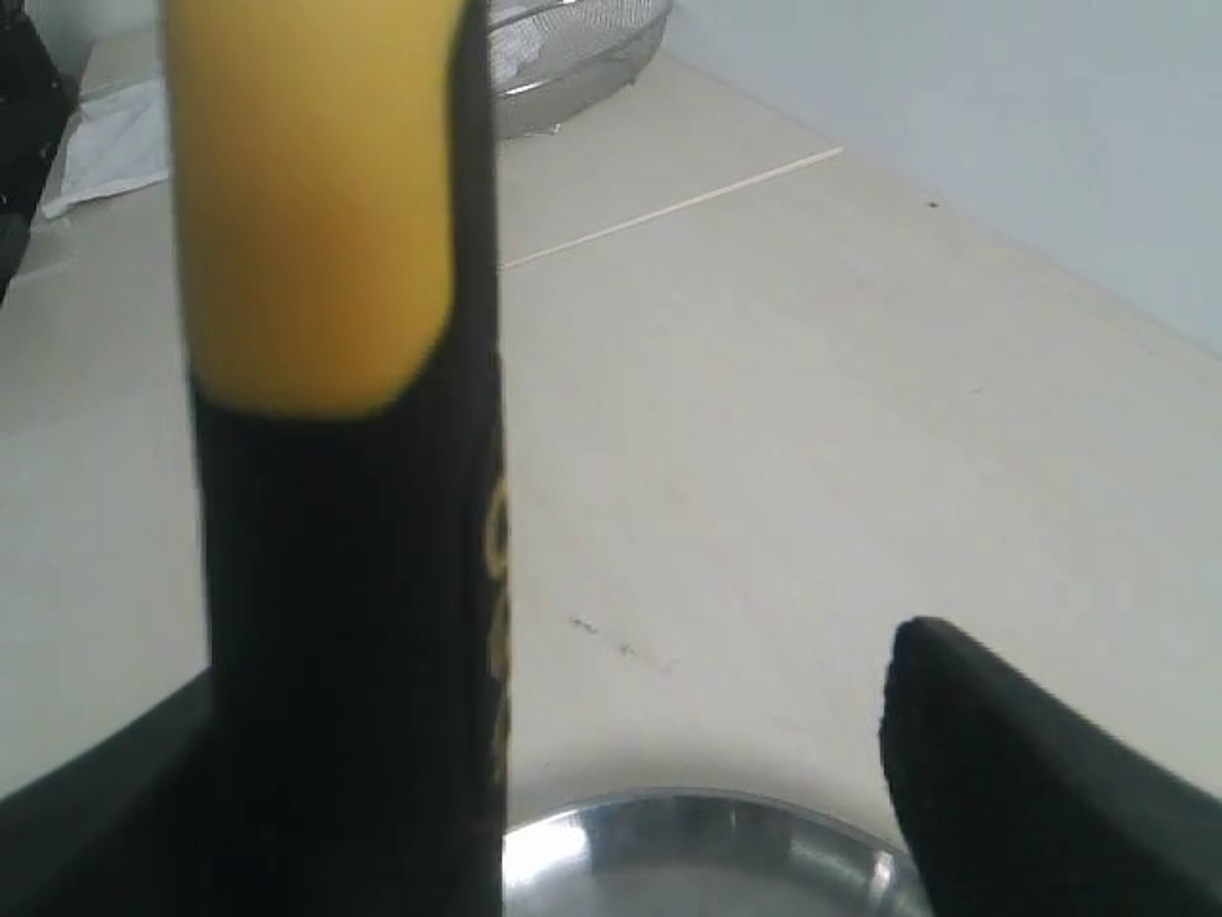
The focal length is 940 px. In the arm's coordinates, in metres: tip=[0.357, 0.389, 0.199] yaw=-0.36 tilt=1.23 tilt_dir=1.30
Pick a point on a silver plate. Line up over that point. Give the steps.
Silver plate: at (676, 851)
Where the gripper would land: below the image
Error right in the image: about -0.027 m
Error up in the image: about 0.090 m
Image right, in the arm's axes = (cos(yaw), sin(yaw)) = (cos(-0.36), sin(-0.36)) = (0.936, -0.352)
Image up, in the arm's axes = (-sin(yaw), cos(yaw)) = (0.352, 0.936)
Move = error right * image right + error up * image up = -0.027 * (0.936, -0.352) + 0.090 * (0.352, 0.936) = (0.006, 0.094) m
Target = tip + move = (0.357, 0.389) + (0.006, 0.094) = (0.363, 0.483) m
Distance to move = sqrt(0.006^2 + 0.094^2) = 0.094 m
Already lined up (within 0.02 m)? 0.094 >= 0.02, so no
